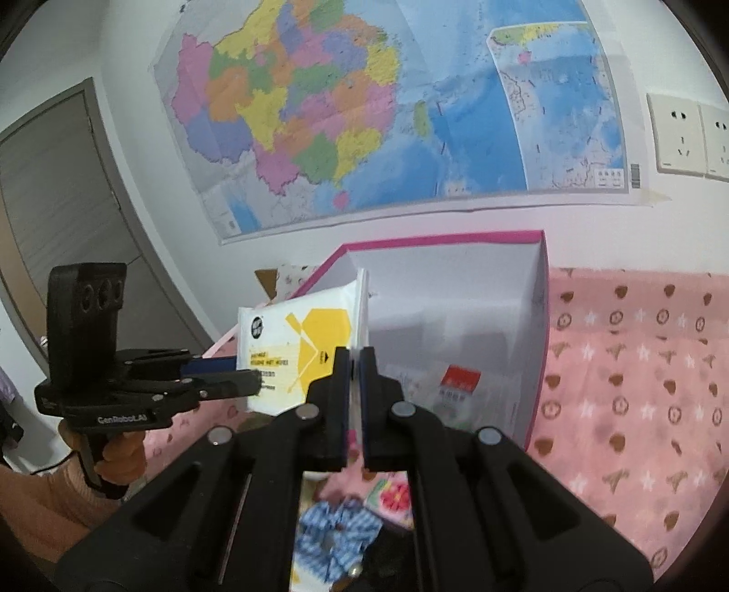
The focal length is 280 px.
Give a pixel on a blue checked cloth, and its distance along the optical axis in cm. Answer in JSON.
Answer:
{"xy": [338, 524], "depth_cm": 17.0}

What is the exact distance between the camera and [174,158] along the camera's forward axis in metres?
0.669

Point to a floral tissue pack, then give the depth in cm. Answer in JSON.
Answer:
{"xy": [393, 496], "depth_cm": 18.0}

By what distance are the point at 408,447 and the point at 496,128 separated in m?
0.312

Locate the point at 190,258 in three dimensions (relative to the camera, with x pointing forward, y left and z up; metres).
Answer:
(1.054, 0.701, 0.114)

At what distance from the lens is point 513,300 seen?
0.328 m

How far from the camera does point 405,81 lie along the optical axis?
262 mm

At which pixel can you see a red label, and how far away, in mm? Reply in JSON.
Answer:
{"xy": [460, 380], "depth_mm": 258}

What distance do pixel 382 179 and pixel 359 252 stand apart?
0.386 ft

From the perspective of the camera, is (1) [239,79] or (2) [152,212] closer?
(1) [239,79]

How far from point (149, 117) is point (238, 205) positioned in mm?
567

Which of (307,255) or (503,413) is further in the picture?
(307,255)

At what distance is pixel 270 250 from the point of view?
640 mm

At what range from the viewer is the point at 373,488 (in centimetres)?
19.3

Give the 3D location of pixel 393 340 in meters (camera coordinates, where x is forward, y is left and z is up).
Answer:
(0.372, -0.055, -0.075)

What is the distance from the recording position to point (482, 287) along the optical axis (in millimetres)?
344

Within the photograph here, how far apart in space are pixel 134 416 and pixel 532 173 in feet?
1.318

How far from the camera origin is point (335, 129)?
357 mm

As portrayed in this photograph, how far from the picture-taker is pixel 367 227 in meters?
0.437

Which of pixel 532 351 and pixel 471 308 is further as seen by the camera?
pixel 471 308
